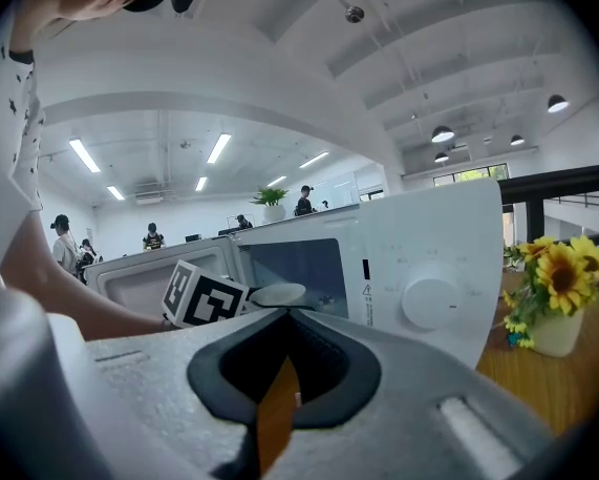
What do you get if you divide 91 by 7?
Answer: 13
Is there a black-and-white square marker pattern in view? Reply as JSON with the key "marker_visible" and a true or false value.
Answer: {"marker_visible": true}
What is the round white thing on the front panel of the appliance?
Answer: A control knob
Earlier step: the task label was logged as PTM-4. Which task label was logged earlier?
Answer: PTM-4
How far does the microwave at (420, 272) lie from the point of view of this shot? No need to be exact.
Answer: I'd say 0.1m.
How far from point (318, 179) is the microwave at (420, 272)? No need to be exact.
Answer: About 5.6m, straight-line.
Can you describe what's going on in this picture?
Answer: A gripper is held in front of a white microwave with its door open, and a pale dish is near the opening. Yellow flowers in a pot stand on a wooden surface to the right. Behind, several people are in a bright white room with ceiling lights.
